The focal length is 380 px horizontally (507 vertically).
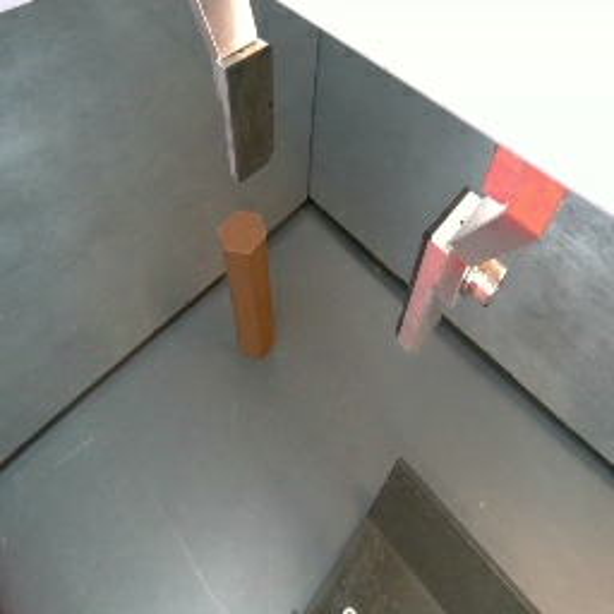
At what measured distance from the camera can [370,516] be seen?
25.8 centimetres

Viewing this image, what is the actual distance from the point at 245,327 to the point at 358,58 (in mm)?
238

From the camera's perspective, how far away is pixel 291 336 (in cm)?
33.5

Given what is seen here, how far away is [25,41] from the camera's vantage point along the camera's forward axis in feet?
0.896

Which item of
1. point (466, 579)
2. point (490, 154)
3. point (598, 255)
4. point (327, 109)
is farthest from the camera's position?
point (327, 109)

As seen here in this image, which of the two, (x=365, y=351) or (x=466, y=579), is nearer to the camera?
(x=466, y=579)

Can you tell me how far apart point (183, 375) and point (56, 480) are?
4.22 inches

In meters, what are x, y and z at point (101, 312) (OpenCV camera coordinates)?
(-0.162, 0.002, 0.305)

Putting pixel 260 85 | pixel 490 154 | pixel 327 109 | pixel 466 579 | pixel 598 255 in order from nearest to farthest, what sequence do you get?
1. pixel 260 85
2. pixel 466 579
3. pixel 598 255
4. pixel 490 154
5. pixel 327 109

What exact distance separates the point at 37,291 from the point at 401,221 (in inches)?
12.10

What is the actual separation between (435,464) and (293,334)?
0.140 meters

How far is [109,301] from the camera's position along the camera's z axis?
30.8 cm

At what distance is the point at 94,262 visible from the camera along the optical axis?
11.87 inches

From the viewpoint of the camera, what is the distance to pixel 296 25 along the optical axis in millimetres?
369

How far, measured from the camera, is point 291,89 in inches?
14.91

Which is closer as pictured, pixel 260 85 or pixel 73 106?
pixel 260 85

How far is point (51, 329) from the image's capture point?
0.288 m

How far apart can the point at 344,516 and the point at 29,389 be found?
0.804 ft

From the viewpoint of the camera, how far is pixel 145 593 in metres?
0.244

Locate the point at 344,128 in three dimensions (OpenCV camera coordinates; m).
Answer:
(0.046, -0.140, 0.386)

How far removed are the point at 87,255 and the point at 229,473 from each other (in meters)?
0.172

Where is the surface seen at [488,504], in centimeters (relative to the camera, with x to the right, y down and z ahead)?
(13.6, 10.6, 27.0)
